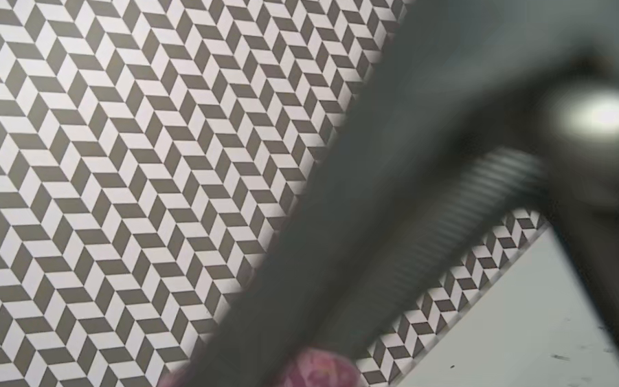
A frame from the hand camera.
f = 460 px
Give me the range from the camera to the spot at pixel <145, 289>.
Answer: 49.6cm
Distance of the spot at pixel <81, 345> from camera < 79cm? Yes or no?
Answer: yes
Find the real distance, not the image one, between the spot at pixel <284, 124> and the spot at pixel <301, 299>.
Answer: 54.2cm
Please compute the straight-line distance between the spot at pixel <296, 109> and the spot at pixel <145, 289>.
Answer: 28.0cm
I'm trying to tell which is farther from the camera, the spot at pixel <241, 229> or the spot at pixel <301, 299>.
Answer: the spot at pixel <241, 229>
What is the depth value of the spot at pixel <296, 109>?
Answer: 59.7cm
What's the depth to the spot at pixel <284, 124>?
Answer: 58.8cm
